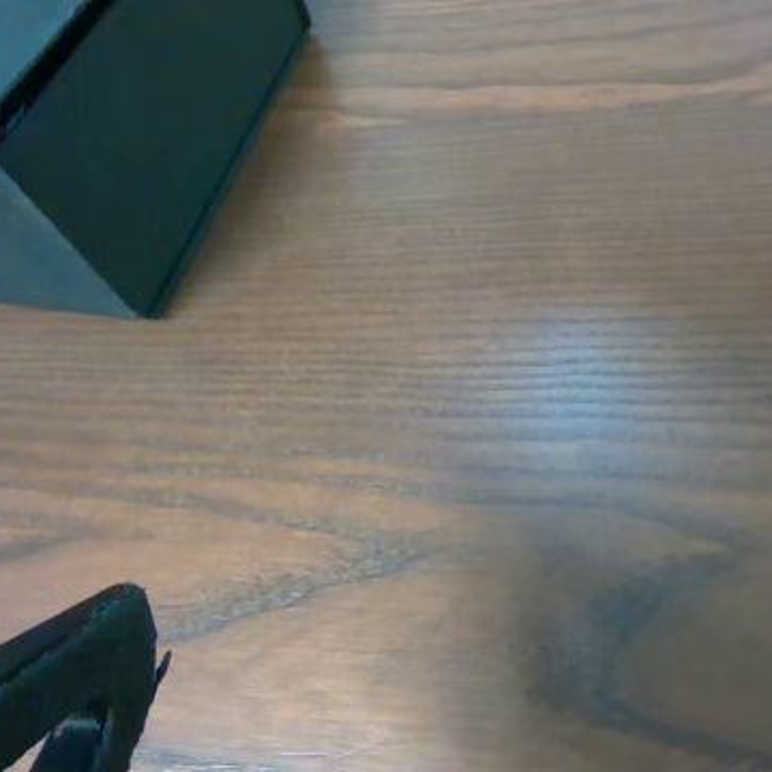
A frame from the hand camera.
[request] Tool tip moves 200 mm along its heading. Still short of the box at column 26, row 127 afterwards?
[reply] no
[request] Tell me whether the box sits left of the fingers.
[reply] yes
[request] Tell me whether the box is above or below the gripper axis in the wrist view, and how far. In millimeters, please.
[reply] Just 56 mm up.
